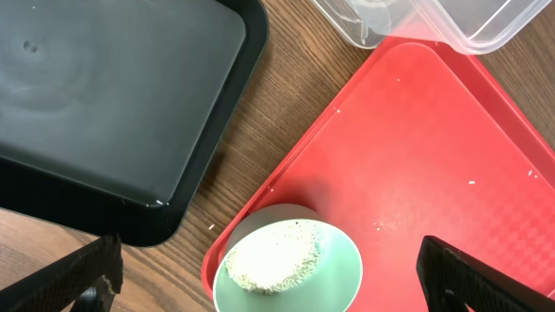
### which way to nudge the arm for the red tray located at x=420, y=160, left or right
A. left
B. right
B

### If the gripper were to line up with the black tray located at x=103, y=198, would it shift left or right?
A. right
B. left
B

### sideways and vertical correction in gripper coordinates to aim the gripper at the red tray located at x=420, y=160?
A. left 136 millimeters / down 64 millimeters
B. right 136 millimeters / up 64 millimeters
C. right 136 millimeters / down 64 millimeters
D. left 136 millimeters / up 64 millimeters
C

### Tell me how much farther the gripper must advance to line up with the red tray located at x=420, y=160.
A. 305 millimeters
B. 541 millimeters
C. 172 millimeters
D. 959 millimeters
C

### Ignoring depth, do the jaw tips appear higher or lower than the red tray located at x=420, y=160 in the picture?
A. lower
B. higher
A

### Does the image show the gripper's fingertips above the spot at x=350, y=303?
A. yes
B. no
A

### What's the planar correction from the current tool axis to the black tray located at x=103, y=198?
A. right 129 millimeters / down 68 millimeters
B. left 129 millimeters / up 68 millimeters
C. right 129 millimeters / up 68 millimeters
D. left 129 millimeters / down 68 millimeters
D

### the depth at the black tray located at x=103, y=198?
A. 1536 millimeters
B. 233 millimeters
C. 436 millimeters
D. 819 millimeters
B

